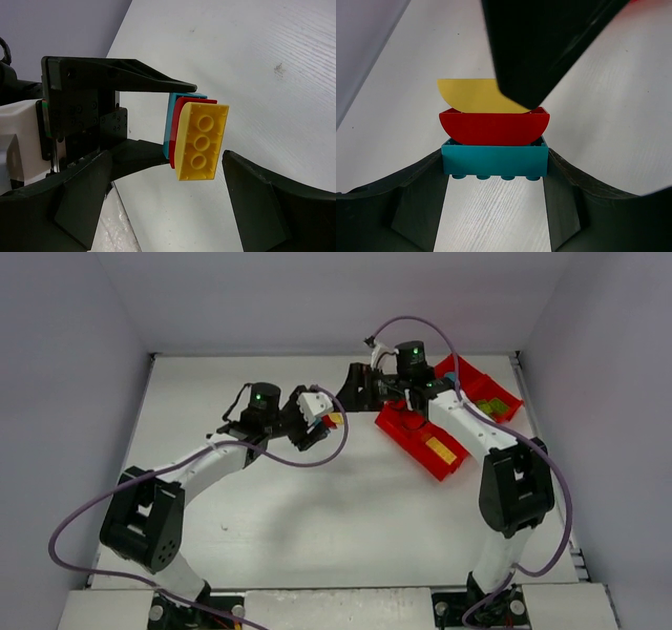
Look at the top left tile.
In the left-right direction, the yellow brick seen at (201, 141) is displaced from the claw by 27 millimeters right.
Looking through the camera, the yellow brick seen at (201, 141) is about 159 millimeters away.
